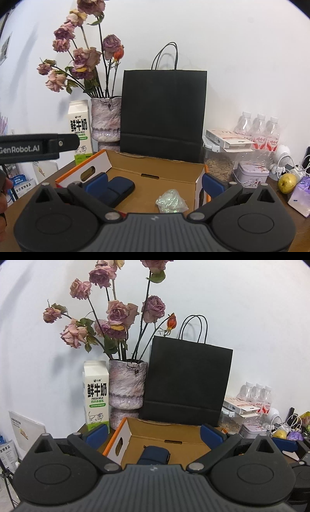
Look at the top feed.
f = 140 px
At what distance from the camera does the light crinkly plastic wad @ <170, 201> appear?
Relative to the camera, the light crinkly plastic wad @ <170, 201> sits at a depth of 10.6 inches.
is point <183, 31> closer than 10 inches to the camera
nope
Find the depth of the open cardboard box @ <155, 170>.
From the viewpoint of this photo, the open cardboard box @ <155, 170> is 16.9 inches away.
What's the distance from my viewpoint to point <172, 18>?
The distance from the camera to point <172, 18> comes out to 15.2 inches.
